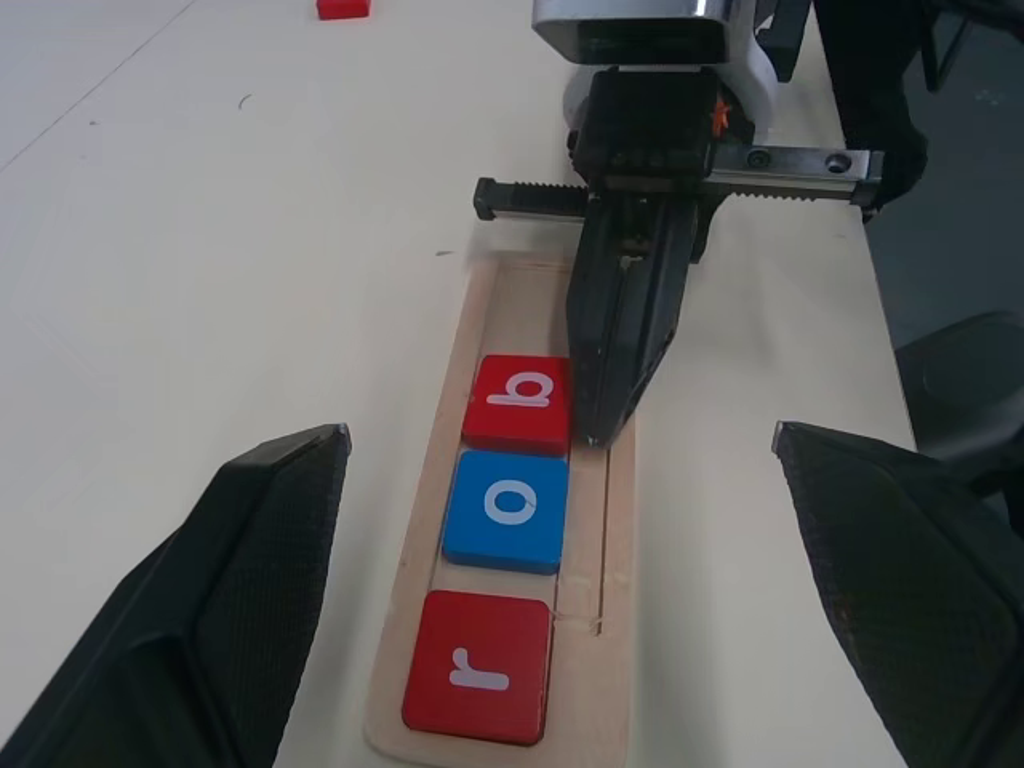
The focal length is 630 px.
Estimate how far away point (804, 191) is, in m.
0.17
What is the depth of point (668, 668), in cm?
15.0
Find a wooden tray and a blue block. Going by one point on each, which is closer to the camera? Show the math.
Wooden tray: at (514, 311), depth ≈ 20.9 cm
Blue block: at (506, 504), depth ≈ 16.1 cm
Depths: 16.1 < 20.9
Closer: blue block
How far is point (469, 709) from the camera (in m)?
0.13
